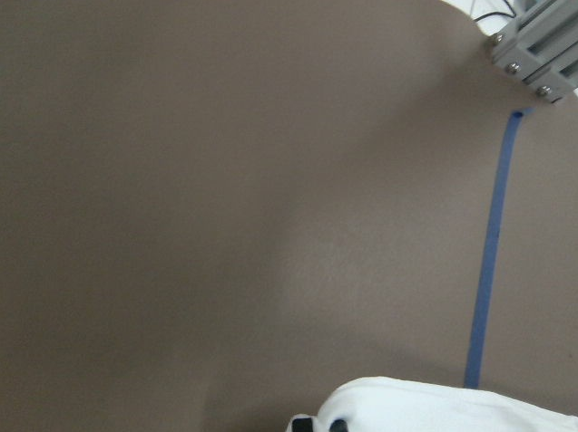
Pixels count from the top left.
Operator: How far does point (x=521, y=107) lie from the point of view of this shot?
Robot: 32.6 cm
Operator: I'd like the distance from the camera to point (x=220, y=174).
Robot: 22.1 cm
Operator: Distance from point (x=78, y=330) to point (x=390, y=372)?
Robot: 15.0 cm
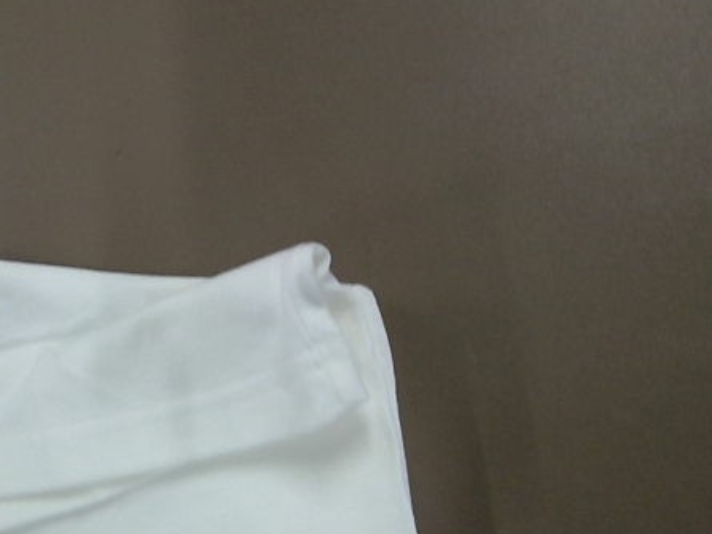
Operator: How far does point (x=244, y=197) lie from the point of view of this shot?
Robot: 28.0 cm
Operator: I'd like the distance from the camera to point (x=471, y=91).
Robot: 26.5 cm
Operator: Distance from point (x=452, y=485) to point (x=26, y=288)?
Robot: 18.7 cm
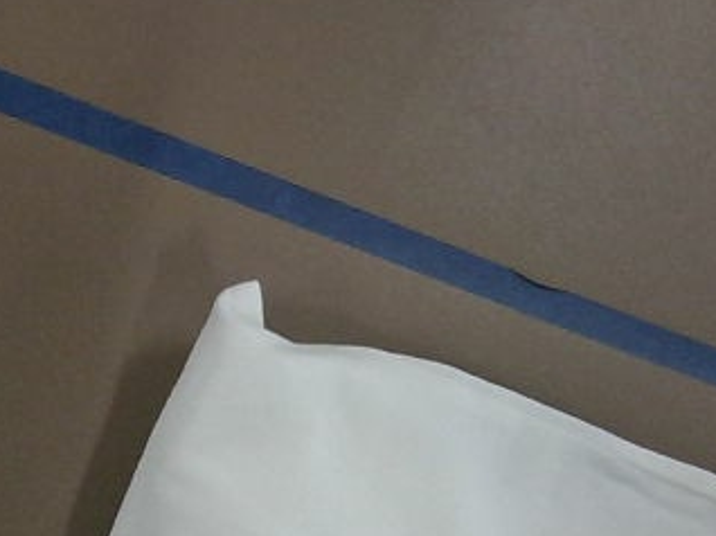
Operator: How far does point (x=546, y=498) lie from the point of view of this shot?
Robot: 26.4 cm
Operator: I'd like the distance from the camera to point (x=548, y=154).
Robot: 29.1 cm
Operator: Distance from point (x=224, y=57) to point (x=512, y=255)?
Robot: 9.1 cm
